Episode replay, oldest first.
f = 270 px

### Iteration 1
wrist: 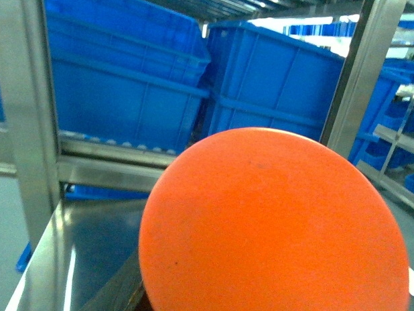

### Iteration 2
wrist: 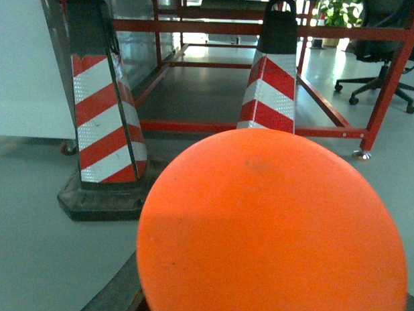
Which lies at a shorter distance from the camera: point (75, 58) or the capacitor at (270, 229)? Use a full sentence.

Of point (75, 58) and the capacitor at (270, 229), nearest the camera position is the capacitor at (270, 229).

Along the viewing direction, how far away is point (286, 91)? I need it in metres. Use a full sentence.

The camera's distance to point (286, 91) comes out to 0.836 meters.

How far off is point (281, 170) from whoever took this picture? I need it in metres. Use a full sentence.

Along the camera's viewing axis, point (281, 170) is 0.073 meters out.

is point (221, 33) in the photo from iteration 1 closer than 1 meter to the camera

Yes

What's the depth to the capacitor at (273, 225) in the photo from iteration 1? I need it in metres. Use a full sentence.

Judging by eye, the capacitor at (273, 225) in the photo from iteration 1 is 0.063 meters from the camera.

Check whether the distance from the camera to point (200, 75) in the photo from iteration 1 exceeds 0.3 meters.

Yes

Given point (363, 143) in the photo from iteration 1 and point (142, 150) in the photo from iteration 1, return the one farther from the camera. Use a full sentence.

Between point (363, 143) in the photo from iteration 1 and point (142, 150) in the photo from iteration 1, the more distant from the lens is point (363, 143) in the photo from iteration 1.

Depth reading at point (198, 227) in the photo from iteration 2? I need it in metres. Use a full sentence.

Point (198, 227) in the photo from iteration 2 lies at roughly 0.070 meters from the camera.

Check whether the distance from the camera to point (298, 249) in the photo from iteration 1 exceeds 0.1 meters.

No

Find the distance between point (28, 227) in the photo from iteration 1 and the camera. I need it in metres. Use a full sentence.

The range from the camera to point (28, 227) in the photo from iteration 1 is 0.535 meters.

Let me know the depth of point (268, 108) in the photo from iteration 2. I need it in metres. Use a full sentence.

Point (268, 108) in the photo from iteration 2 sits 0.850 meters from the camera.

